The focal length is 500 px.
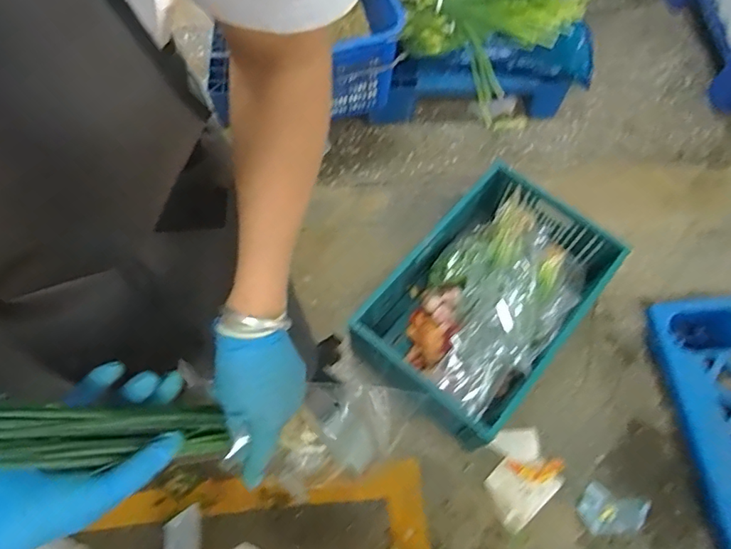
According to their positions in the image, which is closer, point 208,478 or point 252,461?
point 252,461

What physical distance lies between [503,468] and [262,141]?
42.99 inches

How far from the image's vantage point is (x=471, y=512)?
1198 millimetres

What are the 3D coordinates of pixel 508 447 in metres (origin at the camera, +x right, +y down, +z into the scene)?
(0.349, 0.423, 1.235)

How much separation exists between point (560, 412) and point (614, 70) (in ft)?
3.964

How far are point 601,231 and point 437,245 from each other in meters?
0.405

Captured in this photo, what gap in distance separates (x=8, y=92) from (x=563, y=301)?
1314 millimetres

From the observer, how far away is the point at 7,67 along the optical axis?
0.603 feet

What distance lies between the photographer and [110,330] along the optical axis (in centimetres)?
46.8

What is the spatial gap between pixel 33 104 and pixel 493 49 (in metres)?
1.493

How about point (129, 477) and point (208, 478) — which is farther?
point (208, 478)

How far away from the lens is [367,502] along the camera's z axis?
1.220m

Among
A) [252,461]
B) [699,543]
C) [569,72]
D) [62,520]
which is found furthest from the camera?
[569,72]

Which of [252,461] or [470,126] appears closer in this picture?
[252,461]

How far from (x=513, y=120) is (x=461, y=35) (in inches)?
12.57

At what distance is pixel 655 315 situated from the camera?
128.6cm

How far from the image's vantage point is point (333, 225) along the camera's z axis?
5.285 ft

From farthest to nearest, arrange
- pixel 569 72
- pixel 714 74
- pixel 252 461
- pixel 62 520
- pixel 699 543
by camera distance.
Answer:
pixel 714 74, pixel 569 72, pixel 699 543, pixel 252 461, pixel 62 520

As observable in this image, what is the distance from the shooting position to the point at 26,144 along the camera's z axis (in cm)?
21.1

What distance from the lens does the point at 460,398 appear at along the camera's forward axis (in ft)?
3.813

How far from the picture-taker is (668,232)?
1586mm

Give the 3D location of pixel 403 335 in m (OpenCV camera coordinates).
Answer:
(0.102, 0.163, 1.352)

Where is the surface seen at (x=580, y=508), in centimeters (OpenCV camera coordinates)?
(51.2, 55.6, 120.1)
